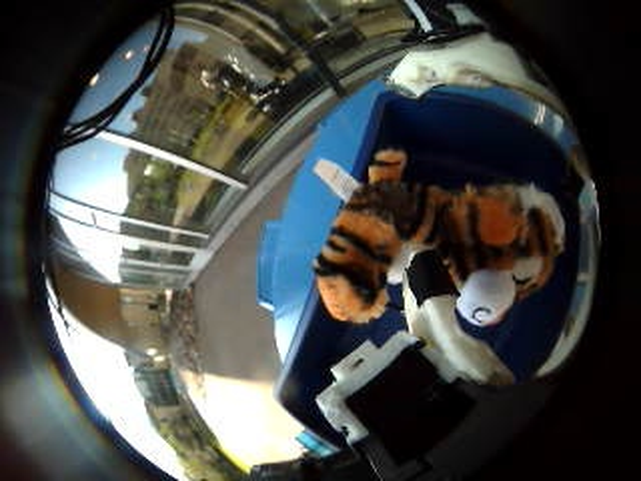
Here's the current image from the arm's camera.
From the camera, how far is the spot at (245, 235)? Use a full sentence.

The spot at (245, 235) has a depth from the camera of 1.75m.

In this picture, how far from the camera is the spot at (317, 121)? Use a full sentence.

The distance between the lens and the spot at (317, 121) is 1.07m.

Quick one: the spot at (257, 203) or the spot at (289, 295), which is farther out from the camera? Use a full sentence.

Checking the spot at (289, 295) against the spot at (257, 203), the farther from the camera turns out to be the spot at (257, 203).

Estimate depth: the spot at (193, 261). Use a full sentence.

Looking through the camera, the spot at (193, 261) is about 2.22m away.

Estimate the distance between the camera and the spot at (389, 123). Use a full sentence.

Relative to the camera, the spot at (389, 123) sits at a depth of 0.13m.

